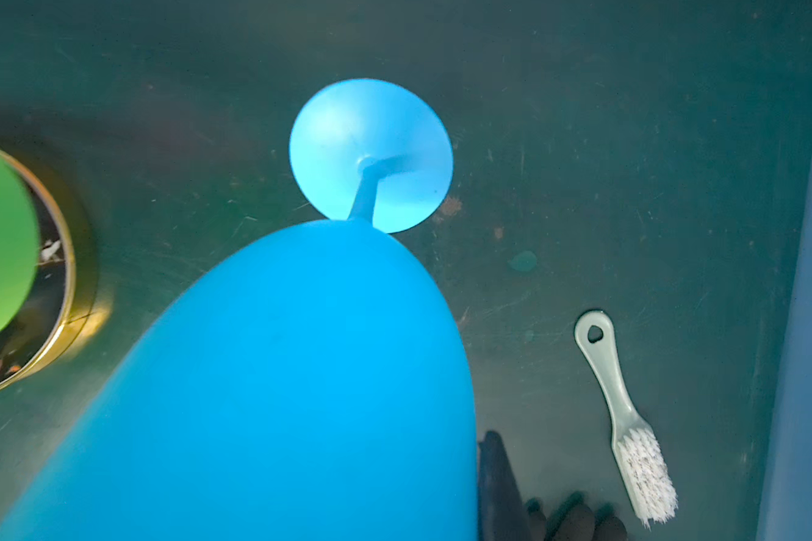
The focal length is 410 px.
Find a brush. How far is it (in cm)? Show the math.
Position in the image: (616, 386)
Opposite edges: (585, 313), (662, 522)
Apparent size = √((662 - 585)² + (522 - 313)²) = 223 px
Actual size ≈ 16.5 cm
Depth = focal length × actual size / apparent size = 410 × 16.5 / 223 = 30.3 cm
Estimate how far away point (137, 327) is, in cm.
27.8
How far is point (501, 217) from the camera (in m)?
0.307
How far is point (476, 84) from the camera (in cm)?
29.9
